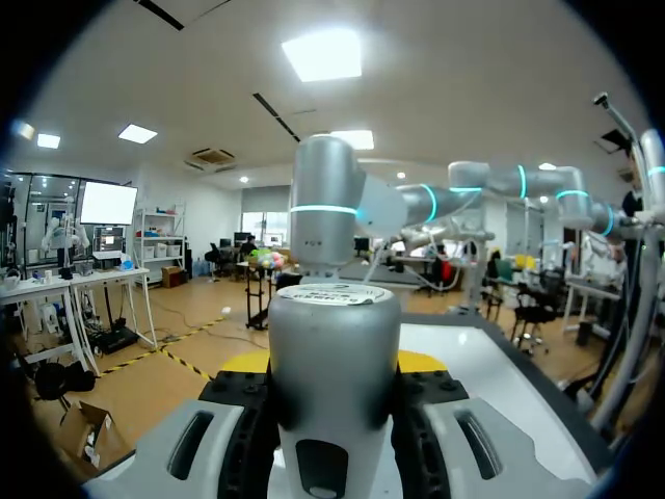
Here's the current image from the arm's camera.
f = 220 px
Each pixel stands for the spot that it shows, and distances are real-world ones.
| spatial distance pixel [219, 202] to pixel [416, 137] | 481.9 centimetres |
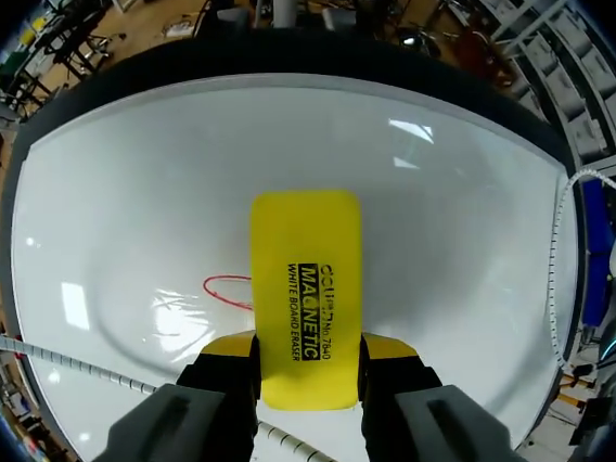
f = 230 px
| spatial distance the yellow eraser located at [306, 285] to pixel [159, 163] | 13.3 centimetres |
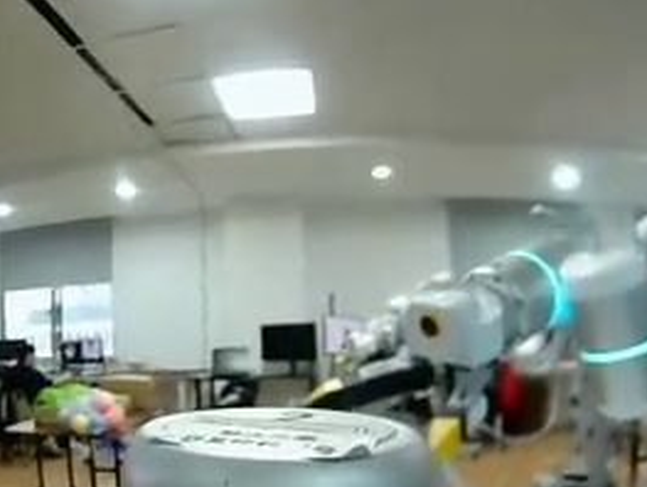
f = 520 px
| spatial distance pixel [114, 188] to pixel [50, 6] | 250.5 centimetres |
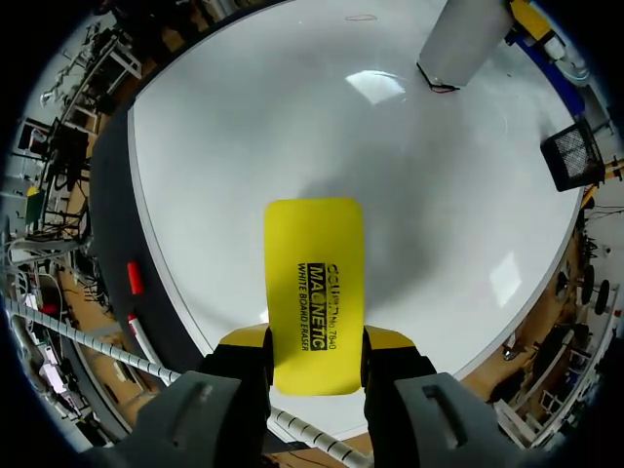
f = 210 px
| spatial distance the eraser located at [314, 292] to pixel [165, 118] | 27.9 centimetres |
